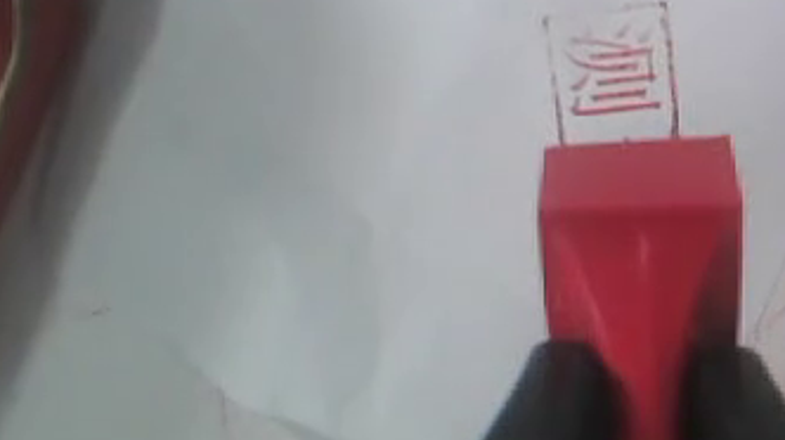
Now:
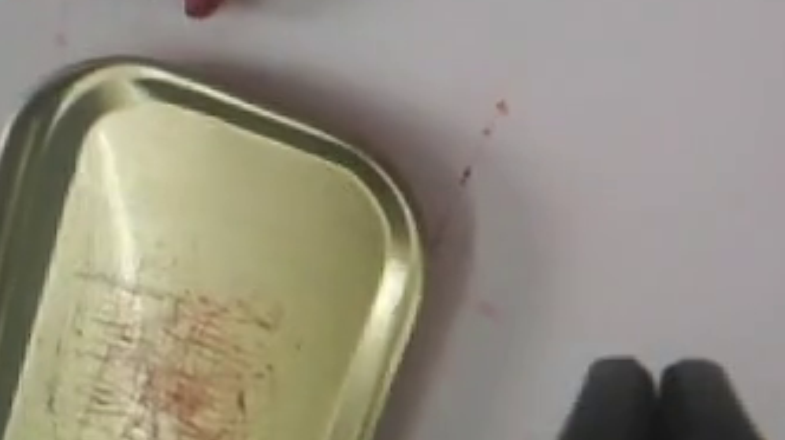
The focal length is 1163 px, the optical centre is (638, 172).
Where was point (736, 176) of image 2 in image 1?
out of view
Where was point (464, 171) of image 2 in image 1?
out of view
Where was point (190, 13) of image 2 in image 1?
out of view
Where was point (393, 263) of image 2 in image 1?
out of view
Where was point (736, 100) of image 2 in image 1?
out of view
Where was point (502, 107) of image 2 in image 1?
out of view
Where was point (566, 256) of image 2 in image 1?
out of view
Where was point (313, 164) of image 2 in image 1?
out of view
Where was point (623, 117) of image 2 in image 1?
out of view
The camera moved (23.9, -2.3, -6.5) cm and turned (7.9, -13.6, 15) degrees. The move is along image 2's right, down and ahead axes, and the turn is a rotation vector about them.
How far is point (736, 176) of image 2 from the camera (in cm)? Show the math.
In image 1: out of view, so can't triangulate
Depth ≈ 21.5 cm
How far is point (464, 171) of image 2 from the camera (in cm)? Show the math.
In image 1: out of view, so can't triangulate
Depth ≈ 22.1 cm
